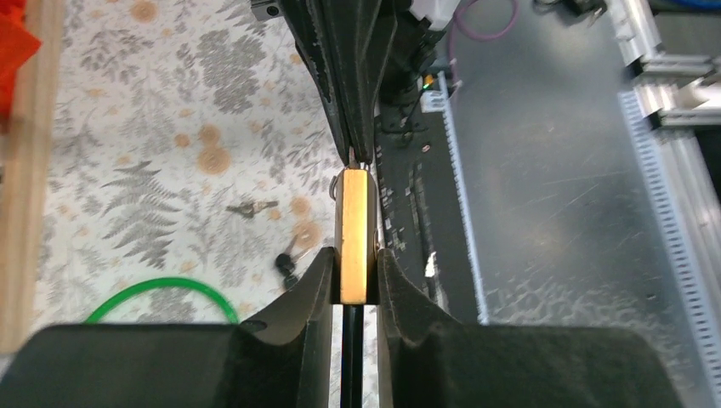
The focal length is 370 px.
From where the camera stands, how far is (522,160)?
59.7cm

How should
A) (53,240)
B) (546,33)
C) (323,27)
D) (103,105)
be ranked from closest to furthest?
1. (323,27)
2. (53,240)
3. (103,105)
4. (546,33)

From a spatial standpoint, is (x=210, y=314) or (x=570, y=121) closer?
(x=210, y=314)

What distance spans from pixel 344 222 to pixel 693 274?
0.725 m

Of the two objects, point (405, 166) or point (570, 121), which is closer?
point (405, 166)

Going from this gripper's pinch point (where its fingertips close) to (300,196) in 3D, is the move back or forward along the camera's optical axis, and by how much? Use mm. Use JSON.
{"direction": "forward", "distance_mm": 379}

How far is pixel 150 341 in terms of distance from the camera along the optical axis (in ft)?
0.108

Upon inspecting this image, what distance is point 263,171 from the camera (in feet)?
1.742

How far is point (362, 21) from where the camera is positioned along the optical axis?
0.133 meters

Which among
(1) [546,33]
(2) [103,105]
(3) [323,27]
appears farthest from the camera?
(1) [546,33]

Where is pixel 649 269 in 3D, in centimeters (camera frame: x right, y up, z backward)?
(45.9, -9.8, -57.9)

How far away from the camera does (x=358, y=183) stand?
0.406 ft

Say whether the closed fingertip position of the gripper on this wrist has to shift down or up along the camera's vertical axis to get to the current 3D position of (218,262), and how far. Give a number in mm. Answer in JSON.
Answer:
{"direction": "down", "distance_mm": 54}

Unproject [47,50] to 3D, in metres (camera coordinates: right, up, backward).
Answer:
(-0.443, 0.221, -0.509)

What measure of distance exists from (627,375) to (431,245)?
1.675ft

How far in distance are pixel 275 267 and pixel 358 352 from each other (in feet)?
1.323

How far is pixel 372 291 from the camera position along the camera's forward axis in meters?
0.118

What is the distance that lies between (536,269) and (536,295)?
38 mm

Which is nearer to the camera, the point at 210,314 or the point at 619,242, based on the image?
the point at 210,314

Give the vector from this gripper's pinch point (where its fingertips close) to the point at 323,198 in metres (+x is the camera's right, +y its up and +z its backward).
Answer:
(-0.054, 0.032, -0.384)

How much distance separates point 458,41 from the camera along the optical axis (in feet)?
2.116

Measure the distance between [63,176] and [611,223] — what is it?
820 millimetres

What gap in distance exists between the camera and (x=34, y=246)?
1.484ft

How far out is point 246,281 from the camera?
48.7 centimetres

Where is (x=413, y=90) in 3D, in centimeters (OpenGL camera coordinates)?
(8.2, 18.7, -58.3)

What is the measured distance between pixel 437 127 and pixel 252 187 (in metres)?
0.303

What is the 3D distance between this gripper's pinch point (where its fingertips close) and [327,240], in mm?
371
